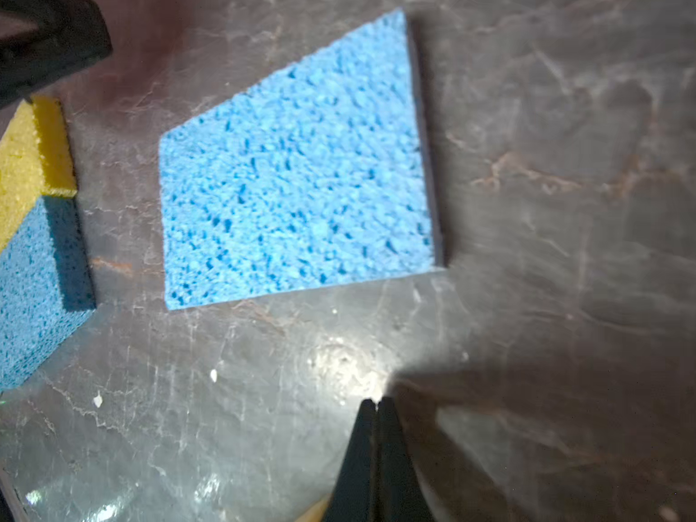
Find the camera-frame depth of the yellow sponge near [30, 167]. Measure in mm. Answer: 198
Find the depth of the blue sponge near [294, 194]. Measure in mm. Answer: 105
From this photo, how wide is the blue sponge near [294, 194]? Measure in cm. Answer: 7.4
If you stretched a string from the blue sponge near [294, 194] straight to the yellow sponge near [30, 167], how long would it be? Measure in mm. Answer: 219
